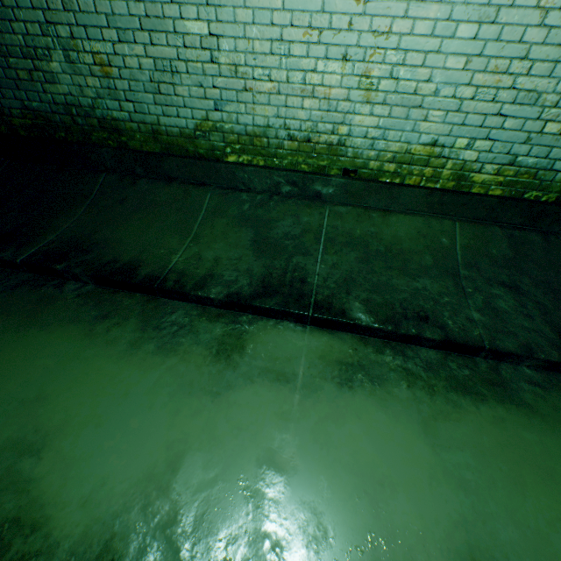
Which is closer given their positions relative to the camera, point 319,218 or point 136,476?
point 136,476

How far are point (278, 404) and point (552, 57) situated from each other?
3.16 meters

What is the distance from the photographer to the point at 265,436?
1.52m

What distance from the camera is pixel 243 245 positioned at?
267 cm

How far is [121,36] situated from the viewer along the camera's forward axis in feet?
8.25

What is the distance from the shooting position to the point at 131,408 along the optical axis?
1597mm

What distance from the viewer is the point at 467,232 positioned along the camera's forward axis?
2.69 metres

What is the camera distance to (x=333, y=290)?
232 cm

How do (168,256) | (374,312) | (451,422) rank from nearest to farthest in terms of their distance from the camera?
1. (451,422)
2. (374,312)
3. (168,256)

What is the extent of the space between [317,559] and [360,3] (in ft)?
11.1

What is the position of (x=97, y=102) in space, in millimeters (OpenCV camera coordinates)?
(-1890, -1844, 2900)

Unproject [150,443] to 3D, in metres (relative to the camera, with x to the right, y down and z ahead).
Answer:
(-0.68, 0.85, 1.46)

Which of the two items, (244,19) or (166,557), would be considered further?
(244,19)

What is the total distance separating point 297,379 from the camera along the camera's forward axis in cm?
181

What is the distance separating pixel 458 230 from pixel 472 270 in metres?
0.44

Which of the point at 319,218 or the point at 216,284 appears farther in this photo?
the point at 319,218

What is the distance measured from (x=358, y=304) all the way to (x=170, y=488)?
1.64m

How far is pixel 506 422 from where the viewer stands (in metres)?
1.67

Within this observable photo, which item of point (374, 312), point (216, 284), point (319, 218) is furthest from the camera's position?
point (319, 218)

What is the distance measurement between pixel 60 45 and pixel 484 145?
13.2ft

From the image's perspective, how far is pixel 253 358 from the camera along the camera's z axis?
1916mm

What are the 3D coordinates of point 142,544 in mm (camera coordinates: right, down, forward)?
(-571, 1093, 1160)

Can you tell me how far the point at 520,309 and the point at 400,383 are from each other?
1.29 meters
